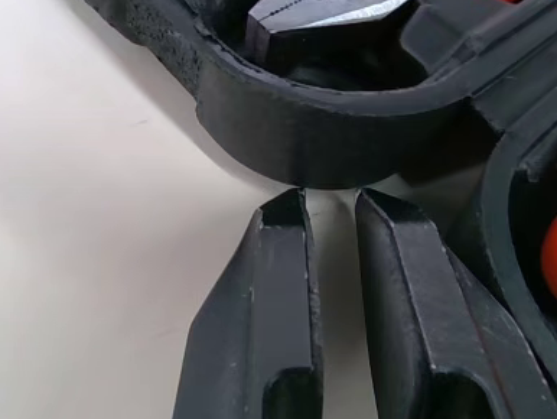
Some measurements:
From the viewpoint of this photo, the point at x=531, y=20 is 9.6cm away.
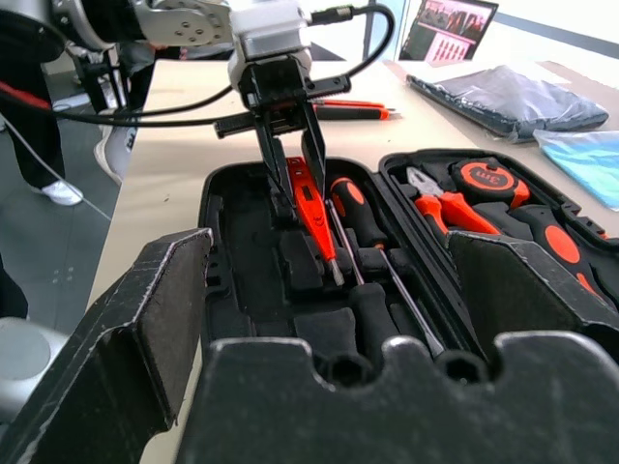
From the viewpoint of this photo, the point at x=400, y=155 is 36.9cm away.
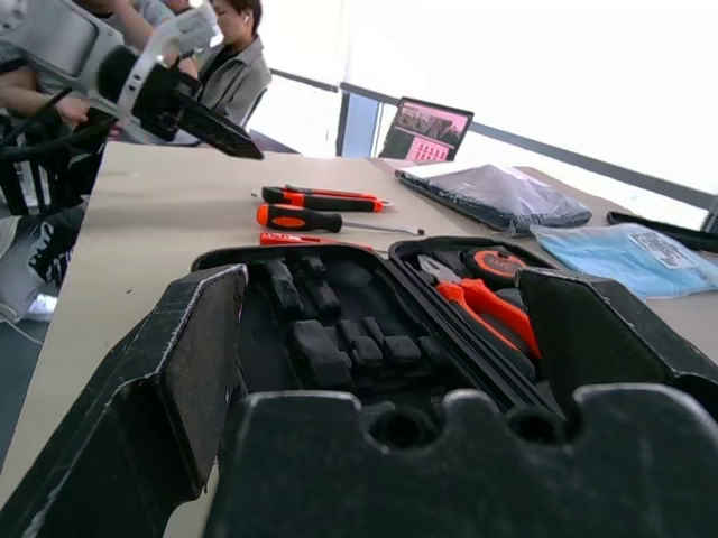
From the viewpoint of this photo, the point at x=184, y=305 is 7.0cm away.
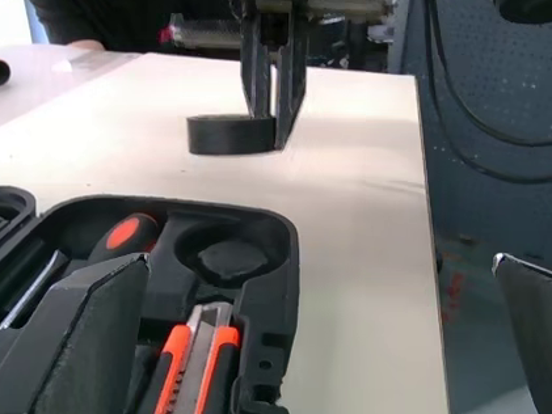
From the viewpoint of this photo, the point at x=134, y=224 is 27.2cm away.
